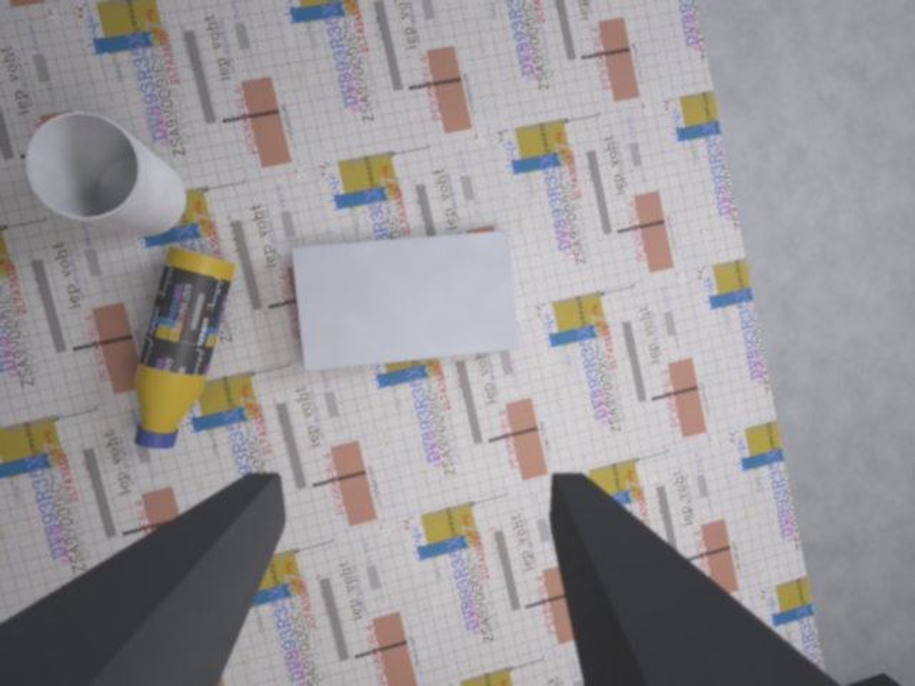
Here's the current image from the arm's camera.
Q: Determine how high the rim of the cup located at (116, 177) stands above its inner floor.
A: Roughly 7 centimetres
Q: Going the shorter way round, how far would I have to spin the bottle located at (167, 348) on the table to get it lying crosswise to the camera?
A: Roughly 75 deg
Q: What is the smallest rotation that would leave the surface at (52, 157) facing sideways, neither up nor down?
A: Roughly 2 deg
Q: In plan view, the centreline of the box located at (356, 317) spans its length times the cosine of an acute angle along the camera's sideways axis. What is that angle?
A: Roughly 6 deg
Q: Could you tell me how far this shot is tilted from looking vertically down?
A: Roughly 7 deg
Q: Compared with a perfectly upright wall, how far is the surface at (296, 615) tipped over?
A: Roughly 90 deg
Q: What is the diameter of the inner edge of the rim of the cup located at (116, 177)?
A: Roughly 7 centimetres
